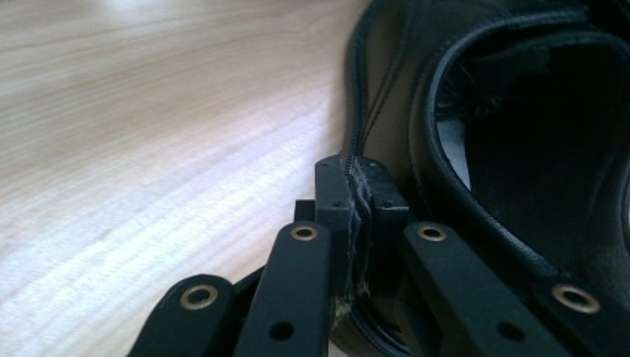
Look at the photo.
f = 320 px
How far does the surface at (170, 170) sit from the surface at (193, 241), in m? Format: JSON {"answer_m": 0.035}
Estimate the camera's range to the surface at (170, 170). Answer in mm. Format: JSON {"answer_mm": 149}
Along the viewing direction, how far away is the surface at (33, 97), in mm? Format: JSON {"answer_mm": 142}
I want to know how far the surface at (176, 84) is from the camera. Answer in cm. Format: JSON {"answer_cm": 16.5}
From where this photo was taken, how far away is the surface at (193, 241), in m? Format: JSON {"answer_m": 0.141}
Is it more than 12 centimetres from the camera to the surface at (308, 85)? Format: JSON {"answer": true}
